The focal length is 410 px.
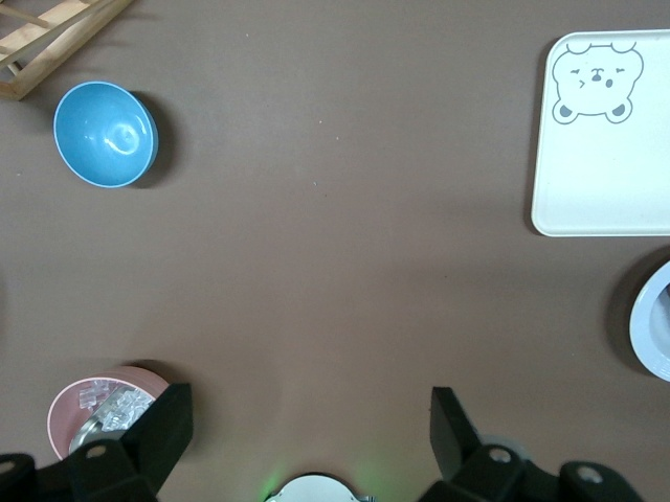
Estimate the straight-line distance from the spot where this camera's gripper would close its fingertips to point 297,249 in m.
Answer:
0.454

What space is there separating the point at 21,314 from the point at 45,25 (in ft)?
1.447

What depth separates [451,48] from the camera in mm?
535

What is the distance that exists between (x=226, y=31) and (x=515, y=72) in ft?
1.285

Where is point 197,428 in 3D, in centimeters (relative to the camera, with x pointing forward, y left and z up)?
(69.3, 24.2, -29.7)

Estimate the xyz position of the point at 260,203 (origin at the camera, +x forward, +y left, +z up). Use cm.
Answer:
(59.6, 11.5, 7.7)

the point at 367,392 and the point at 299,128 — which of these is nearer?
the point at 299,128

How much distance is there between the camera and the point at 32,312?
655mm

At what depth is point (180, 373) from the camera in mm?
670

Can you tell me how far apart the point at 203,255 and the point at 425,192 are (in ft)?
1.131

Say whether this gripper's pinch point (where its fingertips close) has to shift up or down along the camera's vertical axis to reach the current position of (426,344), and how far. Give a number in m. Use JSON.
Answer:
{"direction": "down", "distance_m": 0.078}

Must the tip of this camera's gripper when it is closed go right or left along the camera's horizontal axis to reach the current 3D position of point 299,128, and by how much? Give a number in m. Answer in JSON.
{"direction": "left", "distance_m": 0.043}

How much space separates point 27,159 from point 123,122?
0.558 ft

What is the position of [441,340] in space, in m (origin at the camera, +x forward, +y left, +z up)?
(0.635, -0.161, -0.133)

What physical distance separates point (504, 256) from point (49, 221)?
0.691m

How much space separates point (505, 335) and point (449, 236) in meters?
0.182

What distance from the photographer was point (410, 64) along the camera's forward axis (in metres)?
0.542

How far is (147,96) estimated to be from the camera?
56.7 cm

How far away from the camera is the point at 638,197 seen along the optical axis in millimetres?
567

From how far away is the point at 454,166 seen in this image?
0.571 m

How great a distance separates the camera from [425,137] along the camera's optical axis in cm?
56.4

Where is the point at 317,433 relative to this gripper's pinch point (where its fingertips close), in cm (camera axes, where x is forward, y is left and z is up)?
(52.1, 2.5, -23.9)

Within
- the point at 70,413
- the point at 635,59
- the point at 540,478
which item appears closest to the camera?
the point at 540,478

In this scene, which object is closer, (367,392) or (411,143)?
(411,143)

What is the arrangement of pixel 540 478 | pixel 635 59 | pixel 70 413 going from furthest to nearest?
1. pixel 70 413
2. pixel 635 59
3. pixel 540 478

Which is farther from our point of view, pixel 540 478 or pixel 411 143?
pixel 411 143

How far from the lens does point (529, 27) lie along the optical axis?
1.721ft
